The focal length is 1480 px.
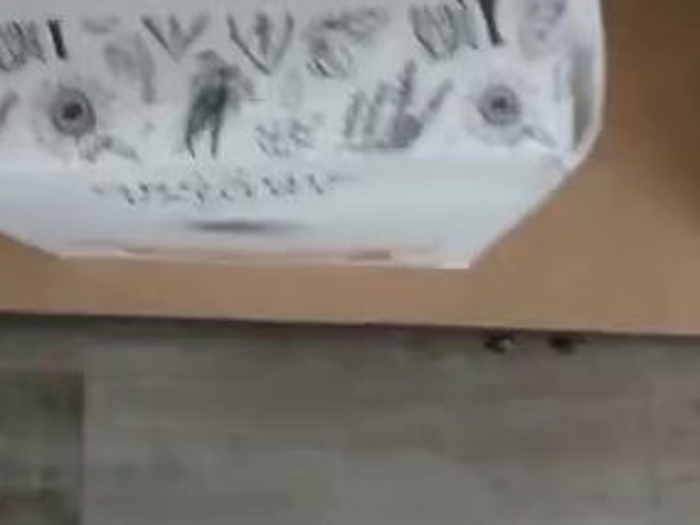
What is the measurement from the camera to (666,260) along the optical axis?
0.429 meters

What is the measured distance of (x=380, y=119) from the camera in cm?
24.4

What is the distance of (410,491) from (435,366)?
0.137 feet

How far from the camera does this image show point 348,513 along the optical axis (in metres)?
0.492

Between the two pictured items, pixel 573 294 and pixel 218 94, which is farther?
pixel 573 294

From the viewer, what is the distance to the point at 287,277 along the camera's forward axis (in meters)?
0.424

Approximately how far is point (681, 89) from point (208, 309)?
0.494ft

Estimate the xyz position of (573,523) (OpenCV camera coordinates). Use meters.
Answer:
(0.072, 0.084, 0.492)

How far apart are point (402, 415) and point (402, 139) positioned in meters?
0.260

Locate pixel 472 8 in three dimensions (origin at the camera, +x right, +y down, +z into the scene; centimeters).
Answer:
(2.0, -4.1, 24.1)

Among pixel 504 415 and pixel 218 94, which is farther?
pixel 504 415

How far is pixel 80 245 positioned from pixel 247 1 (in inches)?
5.70

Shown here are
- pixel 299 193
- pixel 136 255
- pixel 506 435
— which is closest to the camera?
pixel 299 193

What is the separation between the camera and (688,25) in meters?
0.435

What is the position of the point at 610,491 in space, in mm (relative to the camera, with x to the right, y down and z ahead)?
(84, 74, 494)

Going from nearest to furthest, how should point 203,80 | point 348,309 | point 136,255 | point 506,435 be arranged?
point 203,80 → point 136,255 → point 348,309 → point 506,435

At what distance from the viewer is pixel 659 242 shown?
43.0cm

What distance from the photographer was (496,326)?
0.432m

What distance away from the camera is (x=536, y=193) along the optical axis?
11.16 inches

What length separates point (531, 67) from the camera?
24.3cm

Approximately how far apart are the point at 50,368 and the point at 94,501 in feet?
0.152

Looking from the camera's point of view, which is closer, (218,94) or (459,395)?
(218,94)
